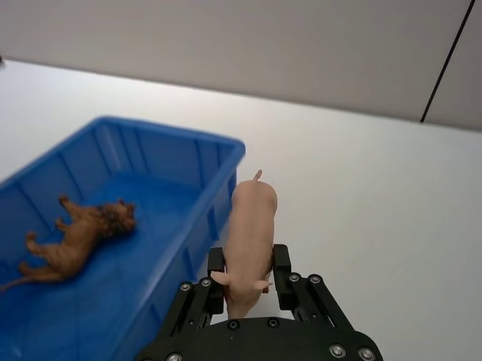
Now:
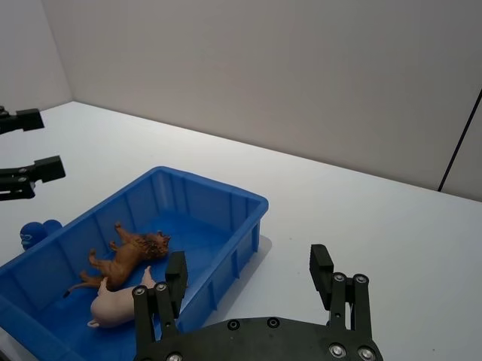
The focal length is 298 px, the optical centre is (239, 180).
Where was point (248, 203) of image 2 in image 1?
[219, 149]
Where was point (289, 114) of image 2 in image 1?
[254, 47]
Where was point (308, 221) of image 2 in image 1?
[289, 166]
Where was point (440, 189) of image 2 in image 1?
[423, 120]
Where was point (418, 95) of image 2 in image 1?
[402, 6]
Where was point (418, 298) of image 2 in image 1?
[420, 234]
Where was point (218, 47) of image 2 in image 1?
out of view
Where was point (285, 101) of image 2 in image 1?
[248, 31]
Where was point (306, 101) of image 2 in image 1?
[273, 28]
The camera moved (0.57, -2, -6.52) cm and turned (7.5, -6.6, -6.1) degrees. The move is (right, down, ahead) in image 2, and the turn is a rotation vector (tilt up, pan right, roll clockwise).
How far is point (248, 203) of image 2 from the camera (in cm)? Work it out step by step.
In image 1: (219, 149)
Lens distortion: small
Without the rotation = (219, 149) rotated by (-7.5, 6.6, 6.1) degrees = (255, 188)
Parallax in y = 188 - 203 = -15 px
Pixels from centre = 188 - 180 = 8 px
Depth = (focal length * move down - pixels from centre * move ahead) / parallax = (298 * (-2) - 8 * (-6.52)) / (-15) = (-596 - (-52.16)) / (-15) = -543.84 / (-15) = 36.3 cm
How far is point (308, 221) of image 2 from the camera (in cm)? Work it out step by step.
In image 1: (289, 166)
Lens distortion: small
Without the rotation = (289, 166) rotated by (-7.5, 6.6, 6.1) degrees = (325, 213)
Parallax in x = 325 - 308 = 17 px
Pixels from centre = 325 - 239 = 86 px
Depth = (focal length * move right - pixels from centre * move ahead) / parallax = (298 * 0.57 - 86 * (-6.52)) / 17 = (169.86 - (-560.72)) / 17 = 730.58 / 17 = 43.0 cm
